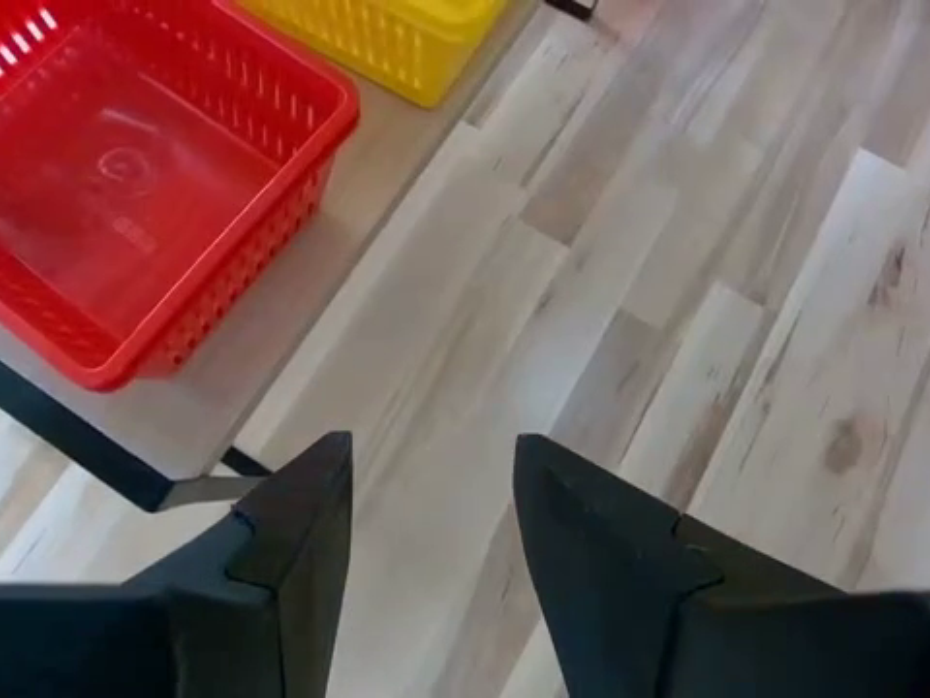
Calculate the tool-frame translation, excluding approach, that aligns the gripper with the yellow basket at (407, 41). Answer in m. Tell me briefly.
You'd move 0.004 m to the left and 0.085 m up.

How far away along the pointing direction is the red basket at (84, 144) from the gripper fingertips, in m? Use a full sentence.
The approach-axis offset between the TCP and the red basket at (84, 144) is 0.160 m.

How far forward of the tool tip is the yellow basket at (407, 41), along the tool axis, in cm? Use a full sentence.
In the gripper's forward direction, the gap from the tips to the yellow basket at (407, 41) measures 15.4 cm.

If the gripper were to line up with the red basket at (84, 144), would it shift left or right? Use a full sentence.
In the photo, the red basket at (84, 144) is found to the left of the gripper.

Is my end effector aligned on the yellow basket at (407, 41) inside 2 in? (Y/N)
N

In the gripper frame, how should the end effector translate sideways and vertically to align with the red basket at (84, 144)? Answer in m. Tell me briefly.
Go 0.130 m to the left and 0.050 m up.

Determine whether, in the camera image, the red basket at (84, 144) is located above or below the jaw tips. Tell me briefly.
The red basket at (84, 144) appears above the jaw tips in the camera image.

